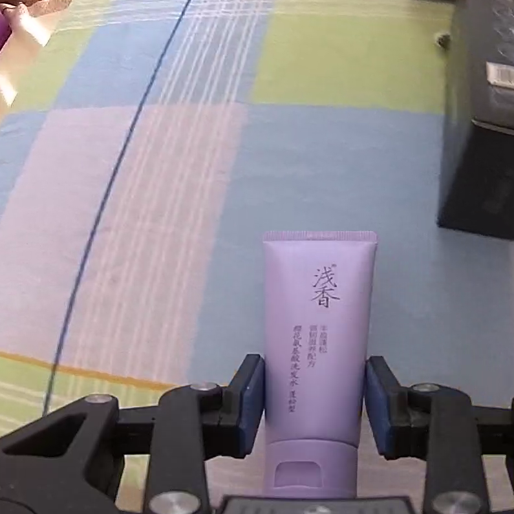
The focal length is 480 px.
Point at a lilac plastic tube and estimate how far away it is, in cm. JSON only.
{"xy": [317, 273], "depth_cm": 14.9}
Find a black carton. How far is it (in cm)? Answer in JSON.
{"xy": [507, 139], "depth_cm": 17.0}
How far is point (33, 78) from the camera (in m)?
0.314
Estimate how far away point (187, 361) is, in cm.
21.1
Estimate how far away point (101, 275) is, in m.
0.233
